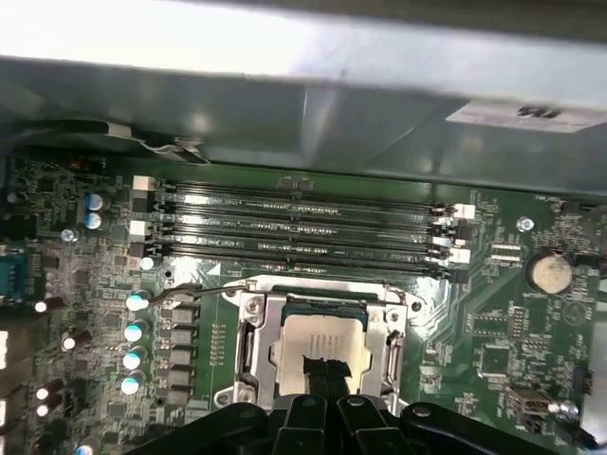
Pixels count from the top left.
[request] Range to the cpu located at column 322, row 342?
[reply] It's about 18.6 cm away.
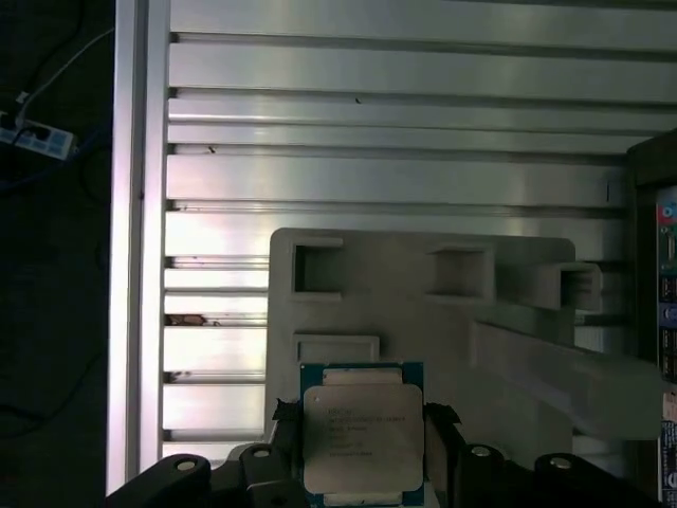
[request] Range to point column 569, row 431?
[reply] It's about 29.6 cm away.
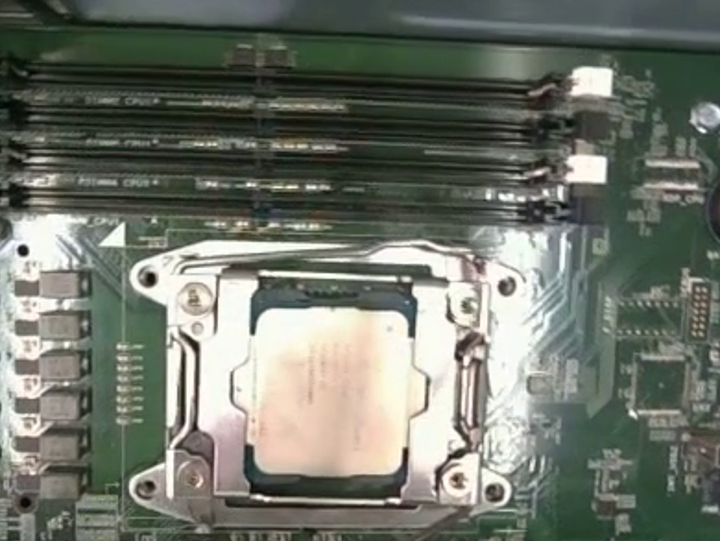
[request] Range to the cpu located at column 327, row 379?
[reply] It's about 18.7 cm away.
